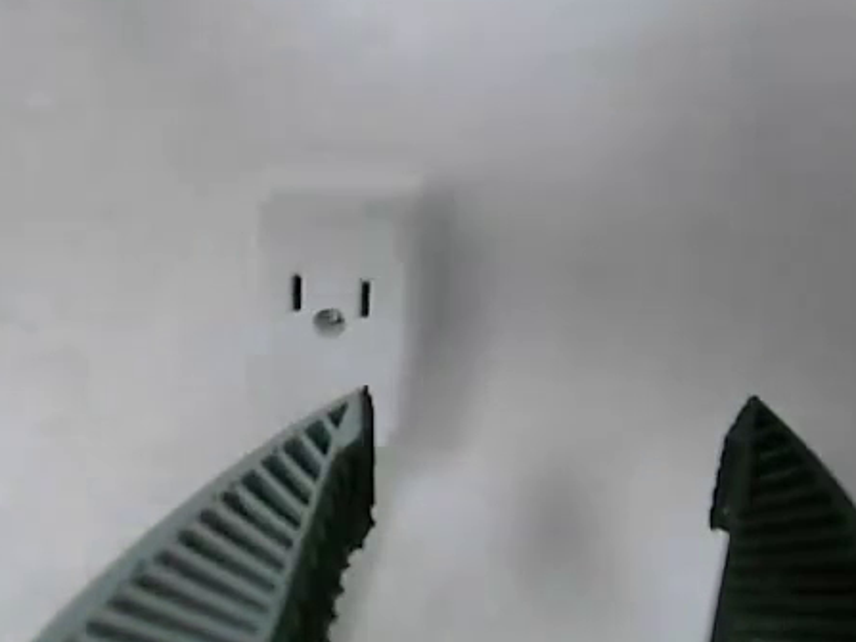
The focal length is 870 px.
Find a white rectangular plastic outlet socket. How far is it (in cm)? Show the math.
Pixel: (336, 242)
Edge pixels: (261, 305), (414, 312)
Span in pixels = √((414 − 261)² + (312 − 305)²) = 153 px
Real span ≈ 2.9 cm
Depth = focal length × real span / span in pixels = 870 × 2.9 / 153 = 16.5 cm
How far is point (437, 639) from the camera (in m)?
0.18
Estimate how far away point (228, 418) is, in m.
0.17
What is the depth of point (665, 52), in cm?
14.3
